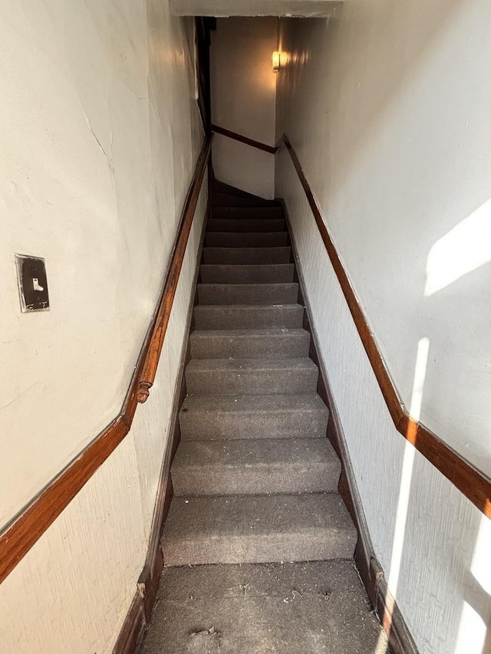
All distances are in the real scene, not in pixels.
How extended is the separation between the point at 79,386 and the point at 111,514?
1.45 ft

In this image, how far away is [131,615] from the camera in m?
1.19

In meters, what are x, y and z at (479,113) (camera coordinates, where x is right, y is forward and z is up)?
(0.52, 0.82, 0.47)

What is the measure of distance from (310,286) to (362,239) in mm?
916

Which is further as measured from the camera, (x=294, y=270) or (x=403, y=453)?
(x=294, y=270)

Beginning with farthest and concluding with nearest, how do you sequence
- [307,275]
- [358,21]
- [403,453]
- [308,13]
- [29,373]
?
[307,275] > [308,13] > [358,21] > [403,453] > [29,373]

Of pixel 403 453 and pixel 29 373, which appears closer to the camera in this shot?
pixel 29 373

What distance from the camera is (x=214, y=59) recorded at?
4.04m

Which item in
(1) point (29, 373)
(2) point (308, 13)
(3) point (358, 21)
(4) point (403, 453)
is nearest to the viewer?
(1) point (29, 373)

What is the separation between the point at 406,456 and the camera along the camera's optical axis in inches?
45.3

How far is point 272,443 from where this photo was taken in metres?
1.91

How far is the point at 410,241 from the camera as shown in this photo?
1130mm

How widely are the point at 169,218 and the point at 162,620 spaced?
64.9 inches

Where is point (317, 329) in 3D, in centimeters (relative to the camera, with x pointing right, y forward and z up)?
(43, 222, -1)

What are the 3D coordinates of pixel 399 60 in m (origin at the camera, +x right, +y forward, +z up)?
(0.49, 1.19, 0.85)

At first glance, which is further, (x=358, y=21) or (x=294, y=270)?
(x=294, y=270)

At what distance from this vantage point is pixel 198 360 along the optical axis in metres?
2.25

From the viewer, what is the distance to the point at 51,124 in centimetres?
75

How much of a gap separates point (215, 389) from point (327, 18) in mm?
2129

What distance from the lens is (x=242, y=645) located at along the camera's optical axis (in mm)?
1246

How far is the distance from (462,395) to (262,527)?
3.46 feet

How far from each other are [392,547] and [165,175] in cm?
175

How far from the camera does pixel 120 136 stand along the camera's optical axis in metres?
1.14
